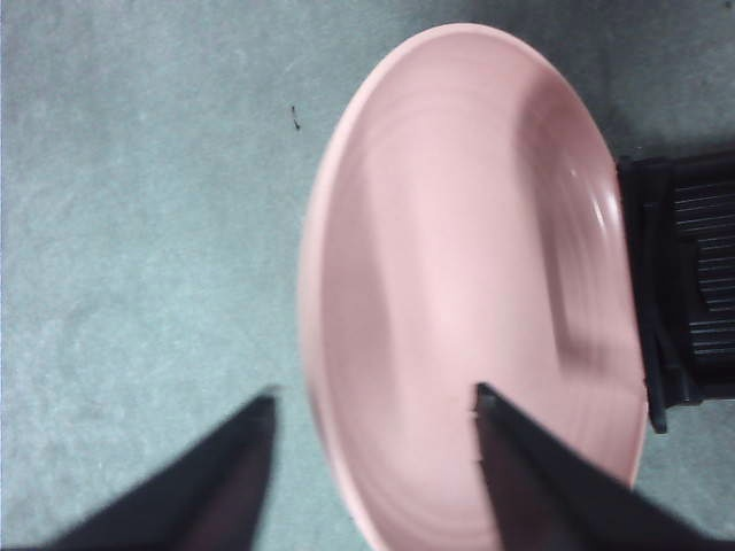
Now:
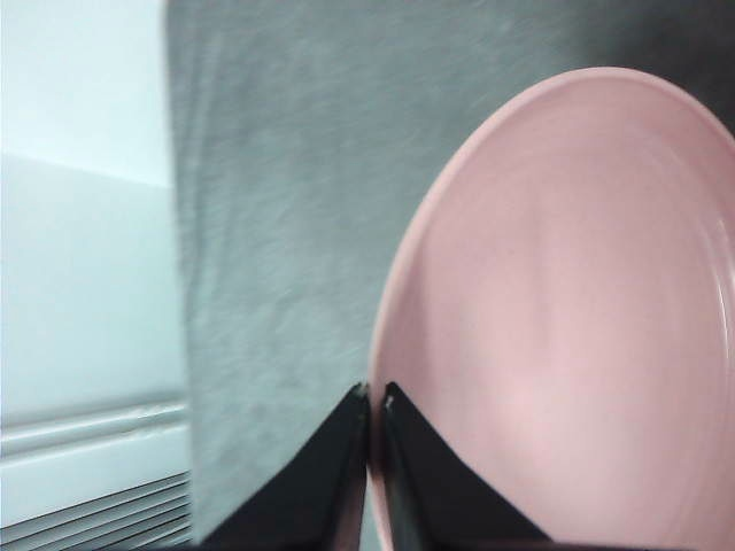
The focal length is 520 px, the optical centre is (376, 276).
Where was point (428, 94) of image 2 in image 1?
[233, 59]
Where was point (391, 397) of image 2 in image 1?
on the gripper
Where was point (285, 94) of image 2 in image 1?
[62, 57]
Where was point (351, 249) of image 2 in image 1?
[158, 244]
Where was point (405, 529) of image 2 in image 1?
on the gripper
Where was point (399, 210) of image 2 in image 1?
[210, 196]
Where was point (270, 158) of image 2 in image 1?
[49, 137]
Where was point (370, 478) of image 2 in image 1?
on the gripper
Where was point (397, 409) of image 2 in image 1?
on the gripper
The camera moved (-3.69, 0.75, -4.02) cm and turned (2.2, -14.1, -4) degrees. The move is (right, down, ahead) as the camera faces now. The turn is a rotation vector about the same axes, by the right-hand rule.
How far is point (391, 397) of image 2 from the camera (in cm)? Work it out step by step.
Same point in image 1: it moves with the camera, so can't triangulate
Depth by eye ≈ 11.2 cm
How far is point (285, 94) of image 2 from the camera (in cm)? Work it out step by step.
Same point in image 1: (62, 57)
Lens distortion: small
Corrected for the turn = (62, 57) rotated by (-2.2, 14.1, 4) degrees = (233, 86)
Parallax in x = 233 - 285 = -52 px
Pixels from centre = 233 - 376 = -143 px
Depth = (focal length × move right - pixels from centre × move ahead) / parallax = (520 × (-3.69) - (-143) × (-4.02)) / (-52) = (-1918.8 - 574.86) / (-52) = -2493.66 / (-52) = 48.0 cm
